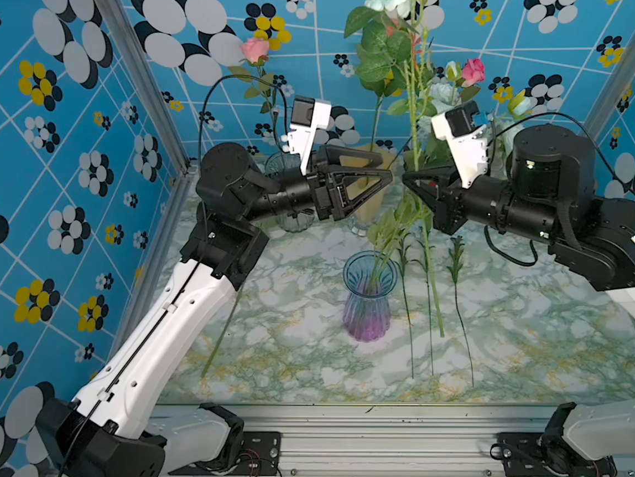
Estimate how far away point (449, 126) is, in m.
0.463
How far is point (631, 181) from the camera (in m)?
1.010
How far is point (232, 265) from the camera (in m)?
0.478
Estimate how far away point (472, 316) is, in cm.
92.5
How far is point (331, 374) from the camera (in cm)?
85.1
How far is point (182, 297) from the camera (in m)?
0.453
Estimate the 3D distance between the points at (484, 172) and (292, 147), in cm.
23.9
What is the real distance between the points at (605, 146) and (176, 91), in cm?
116.6
